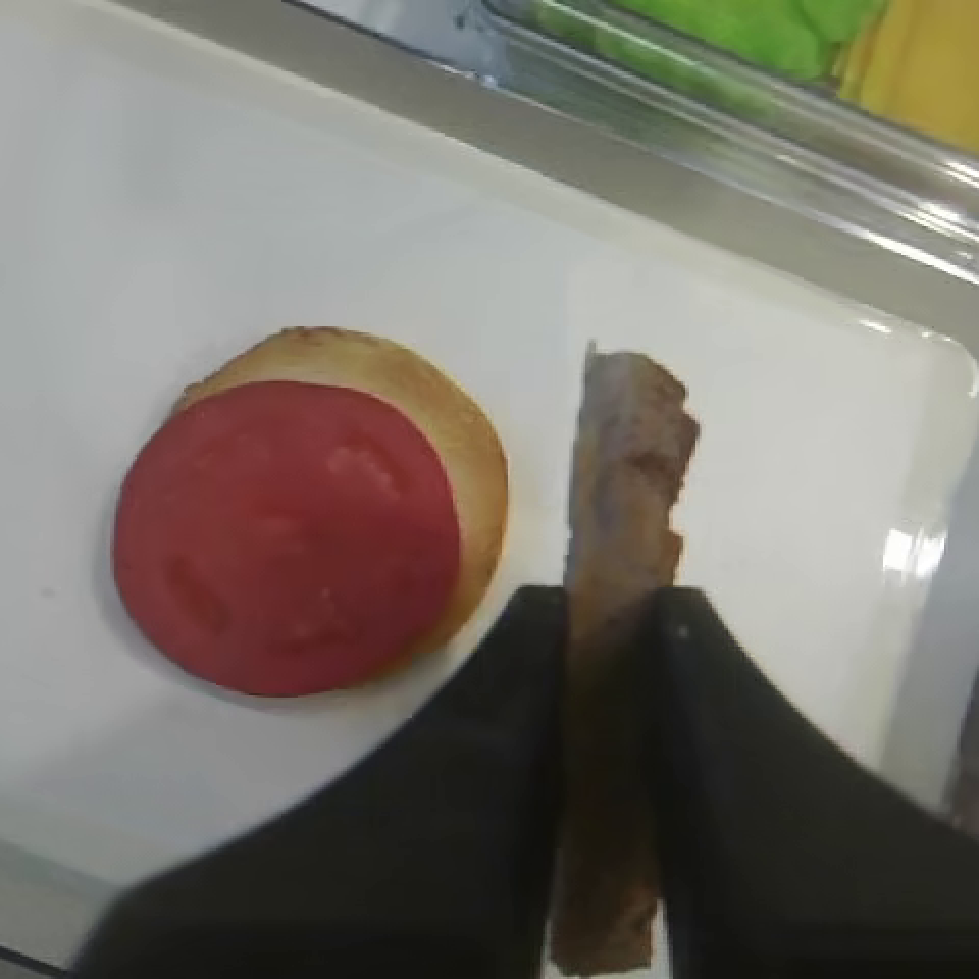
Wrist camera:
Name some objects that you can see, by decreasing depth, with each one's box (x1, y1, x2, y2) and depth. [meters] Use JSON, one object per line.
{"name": "round bread bun", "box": [173, 328, 508, 661], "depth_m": 0.268}
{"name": "red tomato slice", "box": [112, 381, 461, 698], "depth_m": 0.251}

